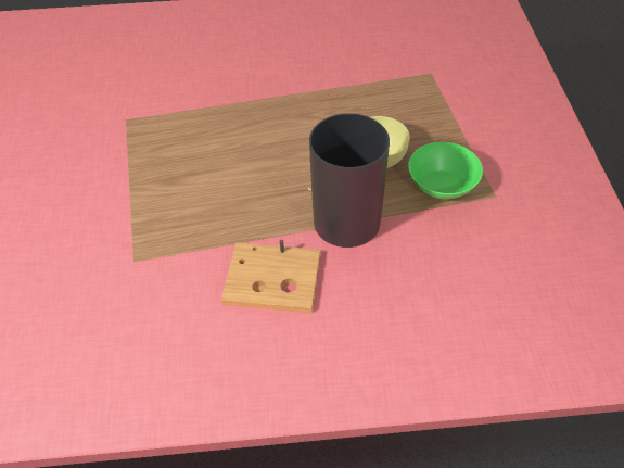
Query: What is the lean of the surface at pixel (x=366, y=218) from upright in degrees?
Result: 1
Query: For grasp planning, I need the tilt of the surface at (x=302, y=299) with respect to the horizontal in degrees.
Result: 0
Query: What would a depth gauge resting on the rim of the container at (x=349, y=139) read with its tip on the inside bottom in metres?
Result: 0.178
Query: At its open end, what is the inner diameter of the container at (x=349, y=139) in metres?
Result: 0.110
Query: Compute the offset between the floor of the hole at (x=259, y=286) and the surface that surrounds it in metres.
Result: 0.012
